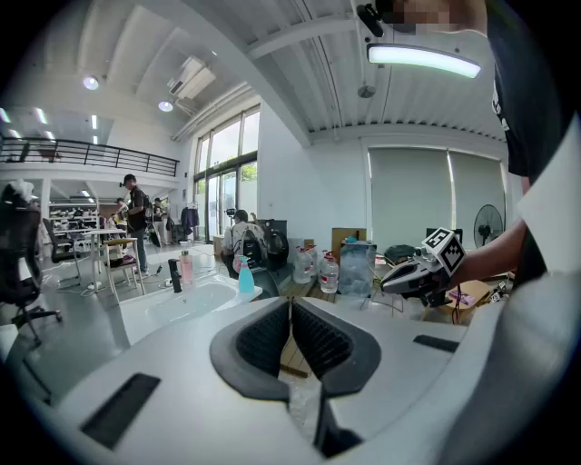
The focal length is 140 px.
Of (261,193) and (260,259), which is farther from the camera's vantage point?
(261,193)

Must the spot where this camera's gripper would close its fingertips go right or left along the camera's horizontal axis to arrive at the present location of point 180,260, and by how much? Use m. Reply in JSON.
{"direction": "left", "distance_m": 0.620}

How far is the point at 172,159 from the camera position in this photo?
4770 millimetres

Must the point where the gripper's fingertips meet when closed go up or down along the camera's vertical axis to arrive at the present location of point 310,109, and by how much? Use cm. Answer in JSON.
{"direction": "up", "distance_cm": 211.3}

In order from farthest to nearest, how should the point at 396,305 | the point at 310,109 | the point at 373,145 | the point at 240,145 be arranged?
1. the point at 240,145
2. the point at 373,145
3. the point at 310,109
4. the point at 396,305

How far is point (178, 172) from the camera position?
515.6 centimetres

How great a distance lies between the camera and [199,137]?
4815mm

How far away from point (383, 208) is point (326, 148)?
1665mm

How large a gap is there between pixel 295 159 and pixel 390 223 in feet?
7.819

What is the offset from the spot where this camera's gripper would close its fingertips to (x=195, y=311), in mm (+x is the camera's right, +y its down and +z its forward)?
(-486, 359, 444)

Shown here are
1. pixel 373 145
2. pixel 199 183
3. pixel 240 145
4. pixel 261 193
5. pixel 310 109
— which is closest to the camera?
pixel 310 109

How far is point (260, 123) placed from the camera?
3.173 m

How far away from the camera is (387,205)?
7.369ft

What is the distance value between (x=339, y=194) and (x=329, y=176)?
42.6cm

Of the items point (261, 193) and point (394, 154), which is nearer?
point (394, 154)

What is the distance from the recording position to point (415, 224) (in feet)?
6.711

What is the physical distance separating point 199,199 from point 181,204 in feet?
3.711

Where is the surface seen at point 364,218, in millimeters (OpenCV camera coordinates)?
(1404, -235, 2401)

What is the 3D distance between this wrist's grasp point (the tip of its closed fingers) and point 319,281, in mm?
2420

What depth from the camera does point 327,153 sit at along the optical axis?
8.432 feet

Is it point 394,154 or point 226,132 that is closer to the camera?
point 394,154

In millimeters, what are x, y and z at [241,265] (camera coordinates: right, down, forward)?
(-255, 184, 691)

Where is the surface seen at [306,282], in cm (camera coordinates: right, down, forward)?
(26.1, 83.8, 211.4)

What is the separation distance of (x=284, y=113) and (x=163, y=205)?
6480 mm

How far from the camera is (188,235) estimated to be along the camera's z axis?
16.969 feet

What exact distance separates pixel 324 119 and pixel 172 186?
669.1 cm

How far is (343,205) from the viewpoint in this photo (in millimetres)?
2544
